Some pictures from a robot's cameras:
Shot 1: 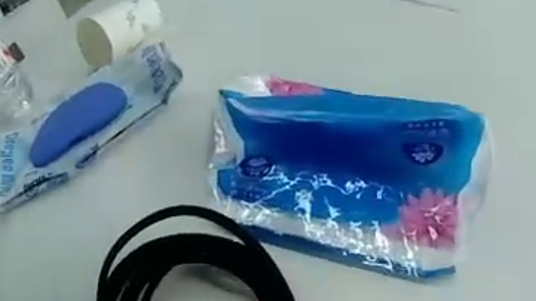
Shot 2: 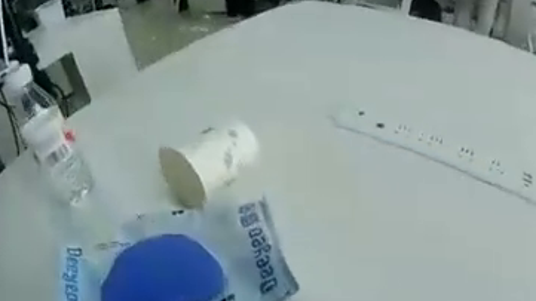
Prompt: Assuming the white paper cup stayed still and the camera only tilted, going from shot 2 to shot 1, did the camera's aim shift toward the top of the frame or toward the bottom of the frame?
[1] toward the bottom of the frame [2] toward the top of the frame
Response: 1

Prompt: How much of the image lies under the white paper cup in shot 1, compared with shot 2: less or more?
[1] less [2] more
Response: 2

